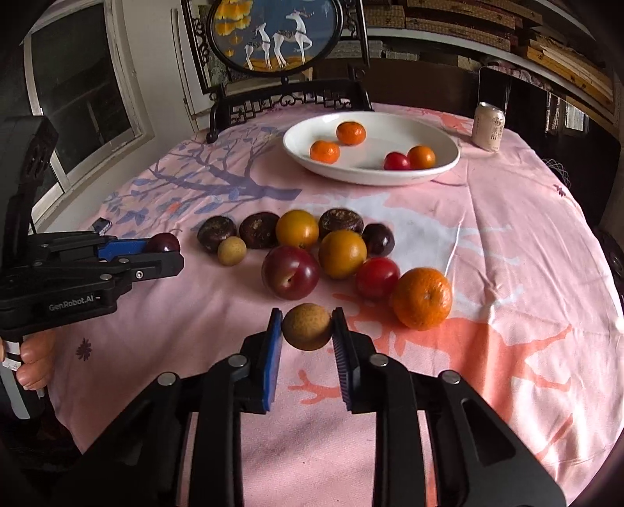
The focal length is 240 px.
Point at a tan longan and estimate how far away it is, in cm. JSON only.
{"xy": [307, 327], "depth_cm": 10.6}
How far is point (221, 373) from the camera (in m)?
0.067
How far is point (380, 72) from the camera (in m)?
0.883
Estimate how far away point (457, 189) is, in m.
0.250
